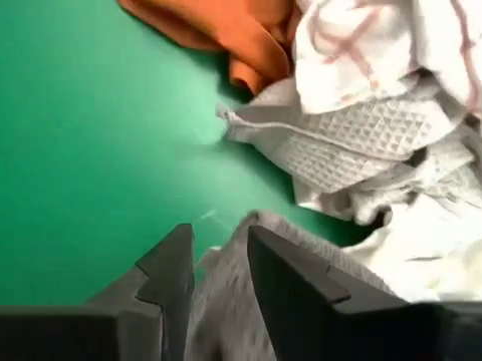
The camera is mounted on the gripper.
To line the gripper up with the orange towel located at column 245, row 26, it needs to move 3 cm right.
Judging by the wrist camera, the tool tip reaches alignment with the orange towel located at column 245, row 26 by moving up.
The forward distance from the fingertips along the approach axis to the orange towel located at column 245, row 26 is 19 cm.
